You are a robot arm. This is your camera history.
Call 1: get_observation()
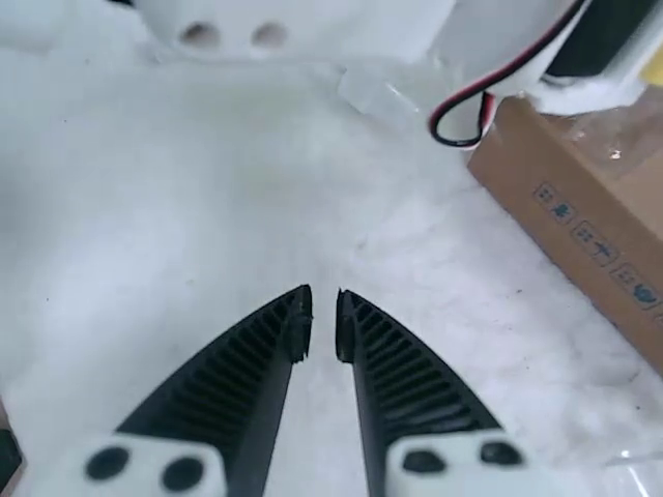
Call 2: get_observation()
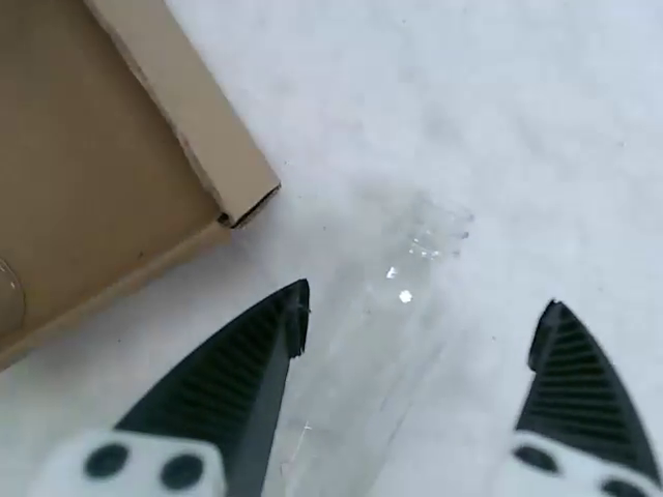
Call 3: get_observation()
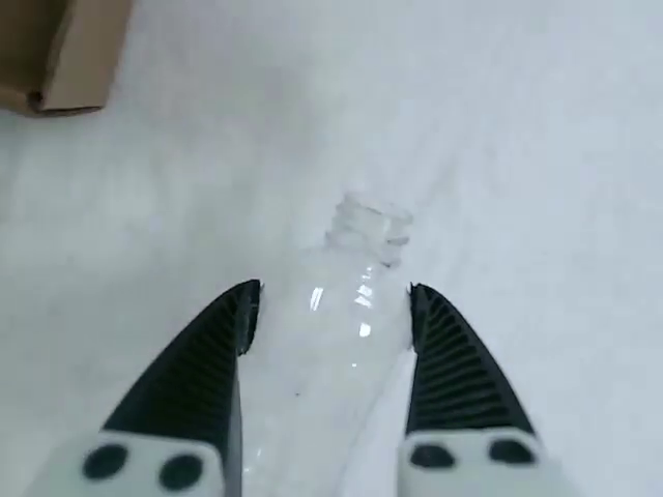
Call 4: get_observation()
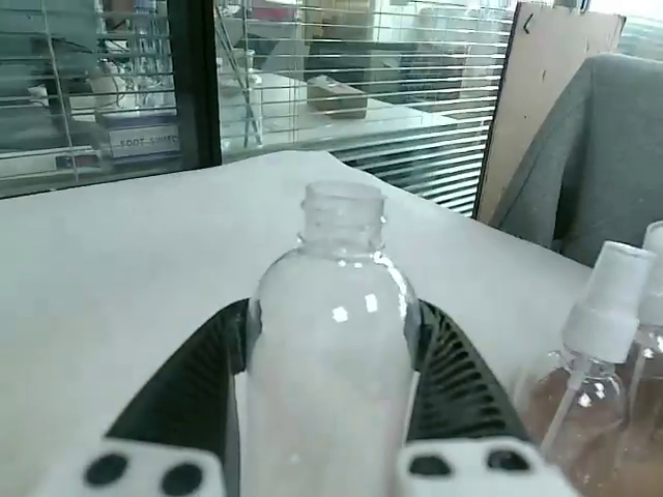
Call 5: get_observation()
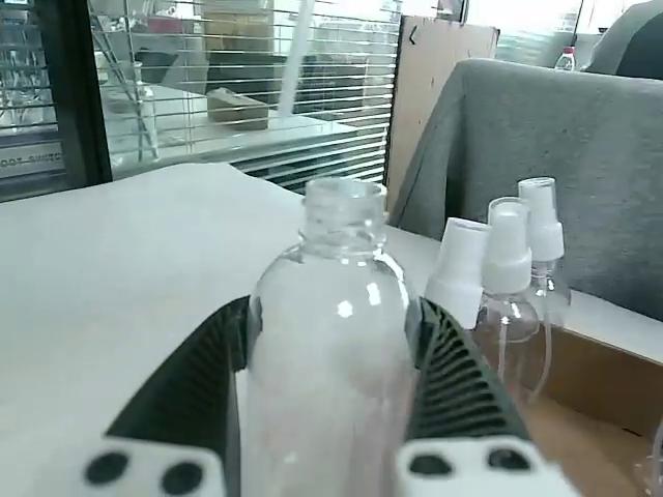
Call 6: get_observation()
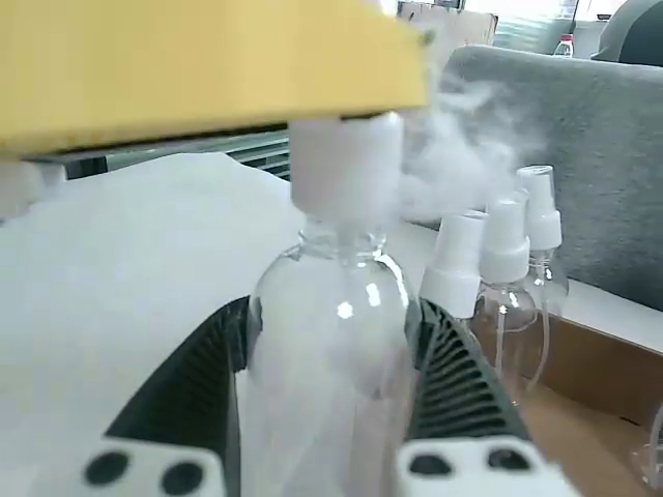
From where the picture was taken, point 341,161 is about 0.09m away.
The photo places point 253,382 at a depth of 0.12m.
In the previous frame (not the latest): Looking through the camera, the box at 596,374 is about 0.29m away.
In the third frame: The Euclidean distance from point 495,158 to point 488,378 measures 0.11m.
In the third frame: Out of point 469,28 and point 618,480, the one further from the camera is point 618,480.
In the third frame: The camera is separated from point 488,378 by 0.10m.
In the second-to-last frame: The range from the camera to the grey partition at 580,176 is 0.46m.
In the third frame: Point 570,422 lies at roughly 0.22m from the camera.
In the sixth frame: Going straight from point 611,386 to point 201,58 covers 0.31m.
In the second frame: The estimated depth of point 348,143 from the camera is 0.15m.
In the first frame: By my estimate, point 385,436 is 0.08m from the camera.
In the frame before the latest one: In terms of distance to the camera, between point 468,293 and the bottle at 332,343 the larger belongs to point 468,293.
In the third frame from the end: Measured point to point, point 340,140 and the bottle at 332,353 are 0.97m apart.
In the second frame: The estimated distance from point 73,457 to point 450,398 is 0.14m.
